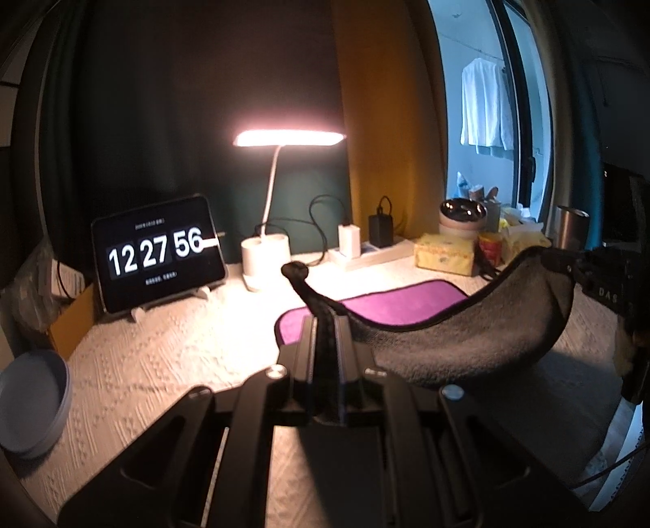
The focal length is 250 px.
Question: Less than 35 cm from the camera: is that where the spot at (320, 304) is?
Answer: yes

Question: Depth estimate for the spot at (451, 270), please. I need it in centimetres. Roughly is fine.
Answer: about 44 cm

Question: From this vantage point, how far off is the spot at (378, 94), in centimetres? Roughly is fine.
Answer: about 45 cm

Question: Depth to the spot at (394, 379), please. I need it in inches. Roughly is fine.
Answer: about 3 in

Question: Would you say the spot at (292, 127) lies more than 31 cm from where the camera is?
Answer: yes

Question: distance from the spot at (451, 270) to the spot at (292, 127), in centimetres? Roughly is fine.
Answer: about 42 cm

